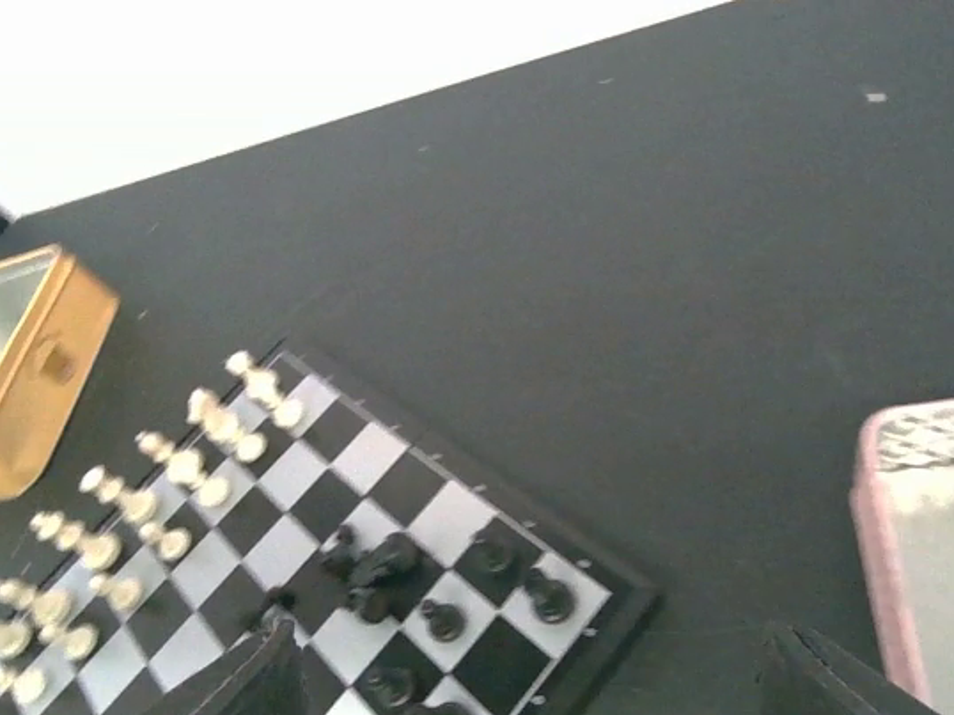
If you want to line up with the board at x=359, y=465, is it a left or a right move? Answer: left
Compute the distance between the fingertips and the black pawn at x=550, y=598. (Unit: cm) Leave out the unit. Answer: 17.4
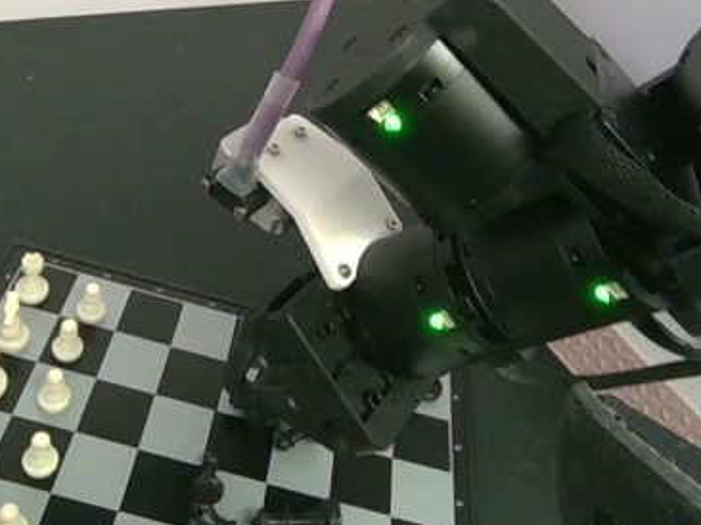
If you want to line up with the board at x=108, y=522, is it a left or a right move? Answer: left
